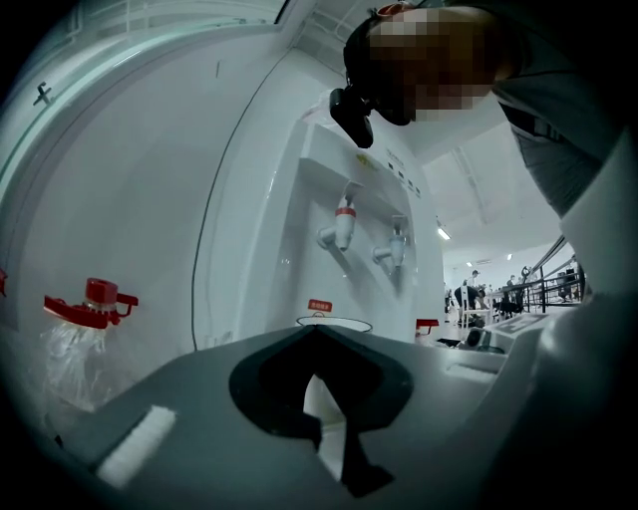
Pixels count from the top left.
Question: Find a red tap and give the pixel.
Answer: 343,221

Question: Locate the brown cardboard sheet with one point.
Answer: I can't spot any brown cardboard sheet.

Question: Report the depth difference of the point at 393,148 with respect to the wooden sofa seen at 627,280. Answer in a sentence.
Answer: This image doesn't seem to have a wooden sofa in it.

